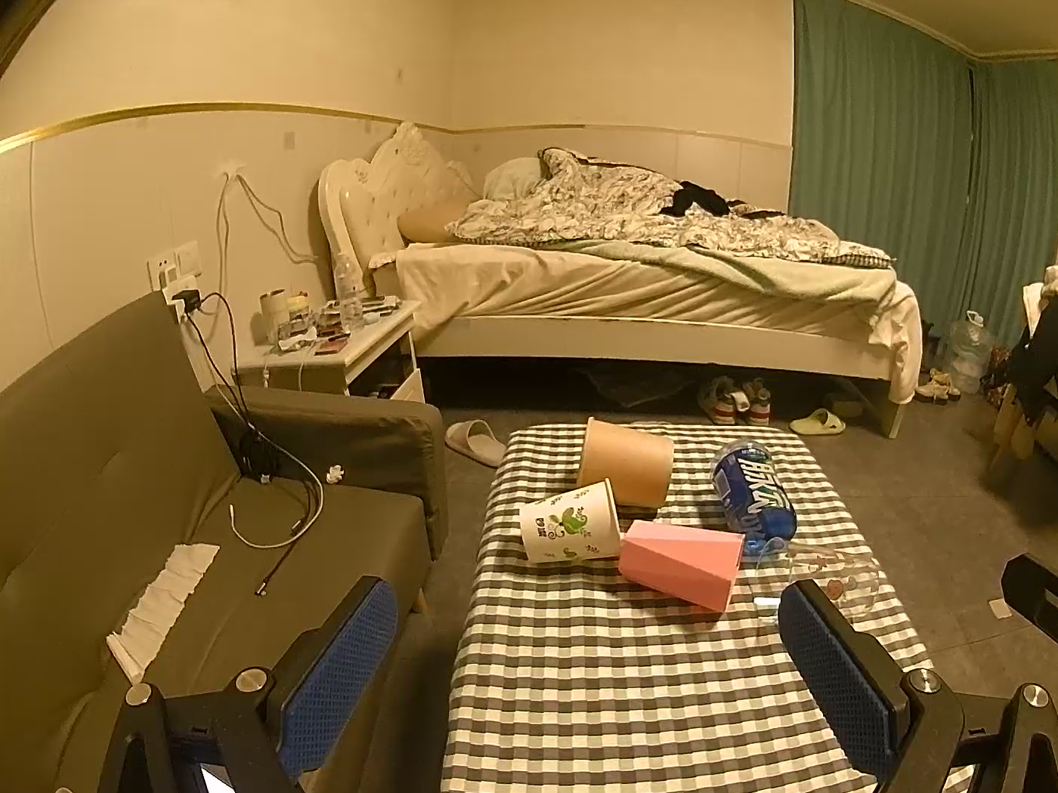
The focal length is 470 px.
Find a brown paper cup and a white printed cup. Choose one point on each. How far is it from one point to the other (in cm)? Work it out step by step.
Brown paper cup: at (635, 459), depth ≈ 43.3 cm
White printed cup: at (567, 527), depth ≈ 37.5 cm
Gap in the image plane ≈ 8.1 cm
Depth gap = 43.3 - 37.5 = 5.8 cm
Distance = sqrt(gap in the image plane^2 + depth gap^2) = sqrt(8.1^2 + 5.8^2) = 10.0 cm
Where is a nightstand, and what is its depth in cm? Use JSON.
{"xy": [378, 343], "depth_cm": 111.1}
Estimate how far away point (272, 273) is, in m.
1.047
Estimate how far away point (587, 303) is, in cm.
139.6
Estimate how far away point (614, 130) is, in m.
2.267
